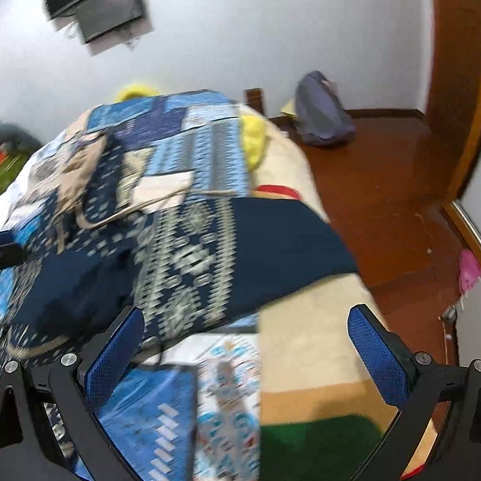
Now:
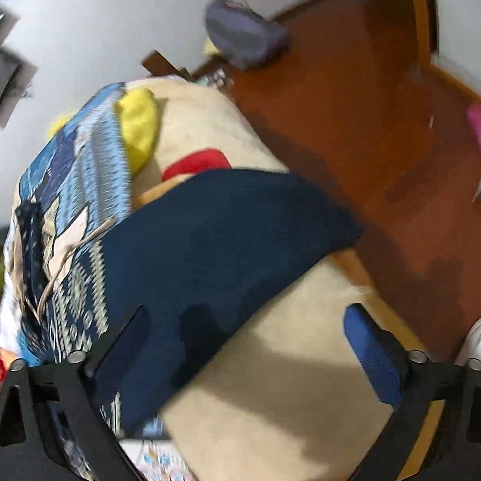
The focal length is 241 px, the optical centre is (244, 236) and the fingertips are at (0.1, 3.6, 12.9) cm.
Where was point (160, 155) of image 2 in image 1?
[260, 173]
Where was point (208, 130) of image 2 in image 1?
[295, 176]
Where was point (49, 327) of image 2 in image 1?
[142, 229]
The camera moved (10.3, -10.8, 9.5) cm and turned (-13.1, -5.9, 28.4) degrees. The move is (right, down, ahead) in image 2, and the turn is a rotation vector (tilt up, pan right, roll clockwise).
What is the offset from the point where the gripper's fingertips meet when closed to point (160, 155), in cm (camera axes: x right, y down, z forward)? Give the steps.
Match in image 1: (260, 173)
Lens distortion: too large to triangulate
Depth by eye ~ 29.9 cm
Right of the camera ~ -11.4 cm
Down from the camera ~ -10.9 cm
Offset = (right, down, depth) - fingertips = (-11.4, -10.9, 29.9) - (0.1, 3.6, 12.9) = (-11.5, -14.5, 17.0) cm
If I closed now, would that point be between the fingertips? no
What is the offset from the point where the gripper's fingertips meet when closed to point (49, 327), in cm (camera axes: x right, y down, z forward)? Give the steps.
Match in image 1: (142, 229)
Lens distortion: too large to triangulate
Depth by eye ~ 17.2 cm
Right of the camera ~ -20.0 cm
Down from the camera ~ 9.4 cm
Offset = (right, down, depth) - fingertips = (-20.0, 9.4, 17.2) - (0.1, 3.6, 12.9) = (-20.1, 5.8, 4.3) cm
If I closed now, would that point be between the fingertips? no
